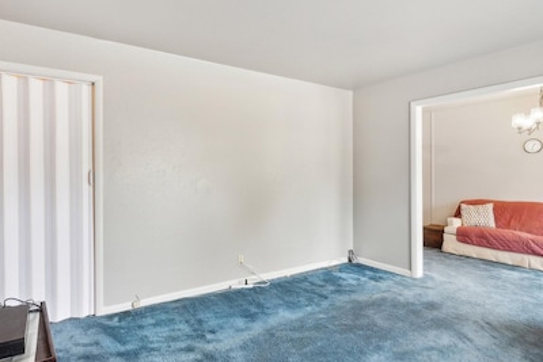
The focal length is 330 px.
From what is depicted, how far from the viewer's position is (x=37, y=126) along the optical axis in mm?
2548

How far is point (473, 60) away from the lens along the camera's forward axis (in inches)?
143

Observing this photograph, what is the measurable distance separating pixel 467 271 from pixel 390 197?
1.42m

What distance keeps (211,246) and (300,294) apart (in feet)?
3.51

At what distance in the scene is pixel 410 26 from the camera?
2783 mm

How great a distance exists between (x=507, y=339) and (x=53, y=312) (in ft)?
12.0

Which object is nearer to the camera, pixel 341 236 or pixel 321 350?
pixel 321 350

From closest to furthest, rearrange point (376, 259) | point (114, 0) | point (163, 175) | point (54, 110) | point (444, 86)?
point (114, 0) < point (54, 110) < point (163, 175) < point (444, 86) < point (376, 259)

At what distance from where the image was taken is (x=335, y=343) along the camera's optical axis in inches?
99.1

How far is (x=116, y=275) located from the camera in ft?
9.22

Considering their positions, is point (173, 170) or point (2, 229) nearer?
point (2, 229)

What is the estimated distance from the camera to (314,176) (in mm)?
4429

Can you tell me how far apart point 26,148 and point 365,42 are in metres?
3.08

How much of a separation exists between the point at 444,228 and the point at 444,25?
3.97m

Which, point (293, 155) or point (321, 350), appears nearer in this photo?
point (321, 350)

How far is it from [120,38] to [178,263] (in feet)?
7.08

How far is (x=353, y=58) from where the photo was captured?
350 cm

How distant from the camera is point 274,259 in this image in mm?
4026

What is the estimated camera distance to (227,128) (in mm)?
3573

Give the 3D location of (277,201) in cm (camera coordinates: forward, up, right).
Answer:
(405, -25, 5)

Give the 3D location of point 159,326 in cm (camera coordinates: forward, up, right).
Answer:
(262, -120, -94)

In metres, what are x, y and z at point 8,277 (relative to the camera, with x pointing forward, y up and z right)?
(2.46, -0.78, -2.15)

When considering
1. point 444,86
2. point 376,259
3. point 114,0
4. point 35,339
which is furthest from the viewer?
point 376,259
